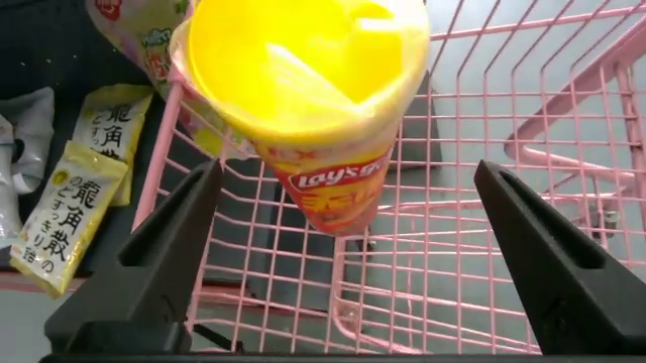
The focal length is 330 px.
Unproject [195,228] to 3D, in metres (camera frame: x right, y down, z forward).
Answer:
(-0.038, 0.014, 0.101)

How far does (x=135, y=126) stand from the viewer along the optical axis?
0.493m

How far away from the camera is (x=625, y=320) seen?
0.207 feet

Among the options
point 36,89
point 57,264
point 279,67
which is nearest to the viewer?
point 279,67

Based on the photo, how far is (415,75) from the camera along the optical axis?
0.301ft

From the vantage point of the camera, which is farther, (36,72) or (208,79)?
(36,72)

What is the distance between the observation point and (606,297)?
0.067m

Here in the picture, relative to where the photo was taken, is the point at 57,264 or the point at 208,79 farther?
the point at 57,264

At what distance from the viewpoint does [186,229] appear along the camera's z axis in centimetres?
9.4

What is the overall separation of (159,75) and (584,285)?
1.295ft

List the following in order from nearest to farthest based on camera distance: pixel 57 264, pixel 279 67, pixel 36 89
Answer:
pixel 279 67
pixel 57 264
pixel 36 89

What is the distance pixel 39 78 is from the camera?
0.533 metres

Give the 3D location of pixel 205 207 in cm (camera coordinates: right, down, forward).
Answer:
(-3.8, 0.8, 11.0)

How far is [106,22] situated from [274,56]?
13.51 inches

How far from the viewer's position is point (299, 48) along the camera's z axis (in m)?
0.093

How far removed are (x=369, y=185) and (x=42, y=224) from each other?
0.520 metres

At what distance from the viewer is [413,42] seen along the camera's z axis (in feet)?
0.302

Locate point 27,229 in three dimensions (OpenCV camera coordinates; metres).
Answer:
(-0.417, 0.066, 0.474)

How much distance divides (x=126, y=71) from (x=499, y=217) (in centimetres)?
55.3

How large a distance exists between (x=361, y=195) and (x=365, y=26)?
92 millimetres

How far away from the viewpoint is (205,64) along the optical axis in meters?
0.093
